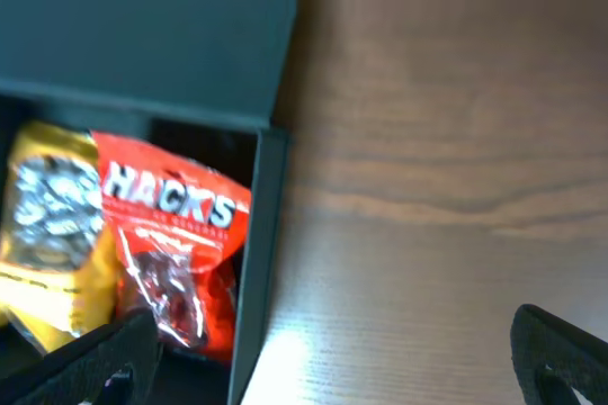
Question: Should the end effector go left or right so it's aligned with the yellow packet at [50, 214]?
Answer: Left, judging by the image.

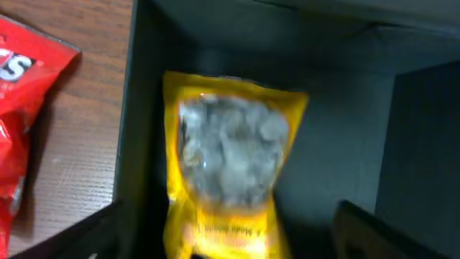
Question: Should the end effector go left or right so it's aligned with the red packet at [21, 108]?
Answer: Left, judging by the image.

